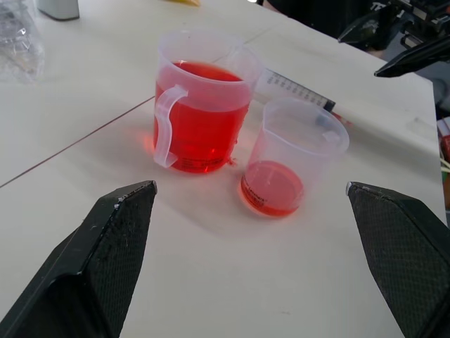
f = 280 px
[request] What's the grasp width for the red liquid seen at (272, 188)?
[reply] Approximately 0.056 m.
